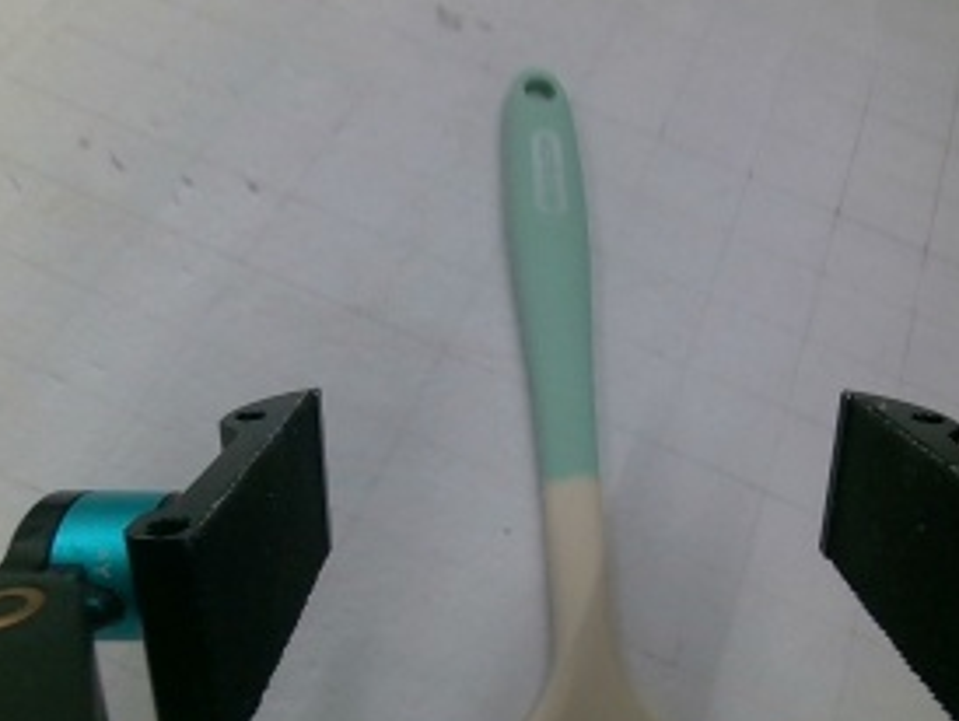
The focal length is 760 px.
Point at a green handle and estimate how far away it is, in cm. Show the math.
Location: (544, 166)
Endpoints: (515, 279), (588, 270)
Span in the image = √((588 - 515)² + (279 - 270)²) = 74 px
Actual span ≈ 1.6 cm
Depth = focal length × actual span / span in the image = 760 × 1.6 / 74 = 16.4 cm
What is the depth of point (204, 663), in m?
0.068
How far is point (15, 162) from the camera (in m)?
0.166
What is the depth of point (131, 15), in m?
0.187
